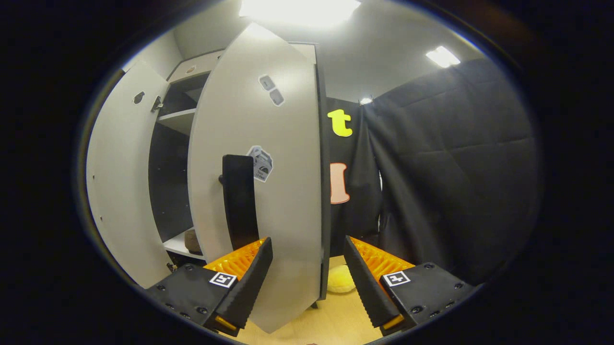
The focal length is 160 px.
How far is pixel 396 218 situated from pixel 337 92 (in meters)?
1.234

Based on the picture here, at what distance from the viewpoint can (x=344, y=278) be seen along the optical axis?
0.480 m

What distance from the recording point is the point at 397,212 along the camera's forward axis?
0.841m

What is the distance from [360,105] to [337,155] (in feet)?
2.020

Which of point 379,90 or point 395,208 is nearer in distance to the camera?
point 395,208

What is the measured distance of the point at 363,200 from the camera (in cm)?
100.3

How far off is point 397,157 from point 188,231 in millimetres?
1101

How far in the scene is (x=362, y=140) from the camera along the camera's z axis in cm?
109.2

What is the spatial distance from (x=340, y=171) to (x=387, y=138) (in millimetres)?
427

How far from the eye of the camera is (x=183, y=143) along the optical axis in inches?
19.12

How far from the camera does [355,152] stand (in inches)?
42.33

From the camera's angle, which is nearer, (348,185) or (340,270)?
(340,270)

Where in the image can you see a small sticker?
(260, 163)

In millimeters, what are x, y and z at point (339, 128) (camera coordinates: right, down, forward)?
(236, -401, 1077)

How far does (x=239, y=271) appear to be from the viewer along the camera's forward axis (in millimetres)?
82

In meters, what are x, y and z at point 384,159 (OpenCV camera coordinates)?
(0.530, -0.131, 0.954)

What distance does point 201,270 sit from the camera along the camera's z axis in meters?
0.062

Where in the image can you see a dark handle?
(239,201)

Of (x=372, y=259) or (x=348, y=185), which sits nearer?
(x=372, y=259)
